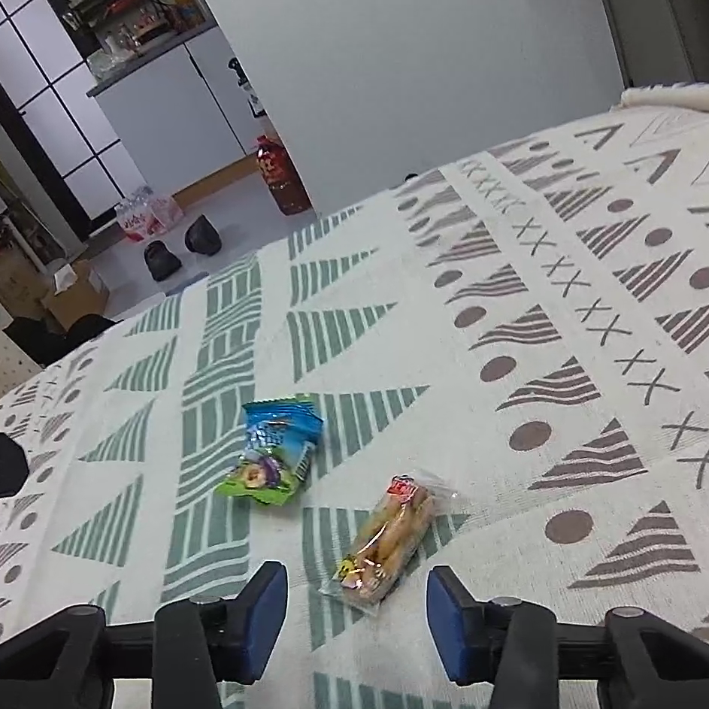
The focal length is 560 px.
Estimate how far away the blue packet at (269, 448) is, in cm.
26.4
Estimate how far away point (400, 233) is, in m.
0.394
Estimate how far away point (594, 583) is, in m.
0.176
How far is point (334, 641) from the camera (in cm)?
20.2
